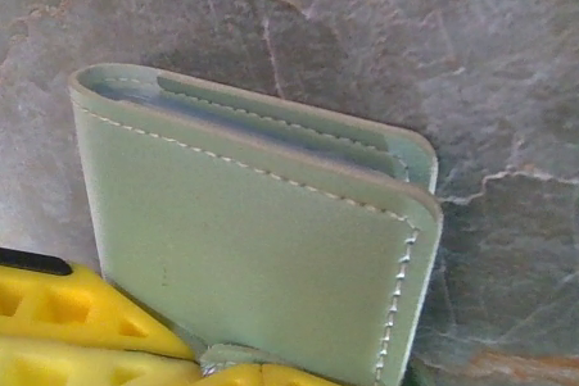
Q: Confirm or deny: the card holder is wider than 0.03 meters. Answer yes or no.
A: yes
